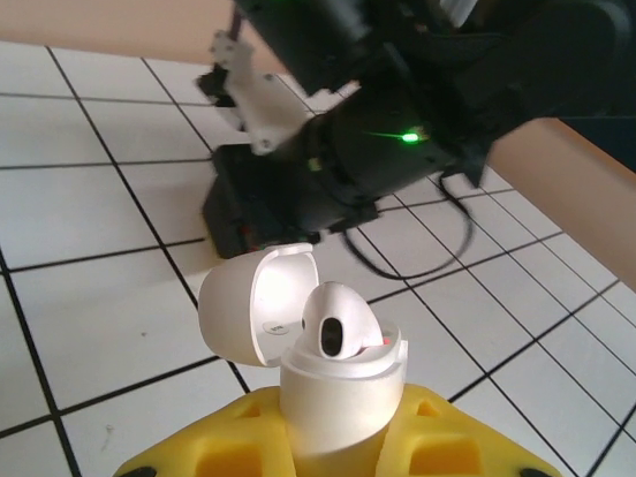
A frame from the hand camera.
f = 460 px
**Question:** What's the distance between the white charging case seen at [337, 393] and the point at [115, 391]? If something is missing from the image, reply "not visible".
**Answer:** Approximately 0.22 m.

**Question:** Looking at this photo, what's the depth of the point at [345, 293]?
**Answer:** Depth: 0.08 m.

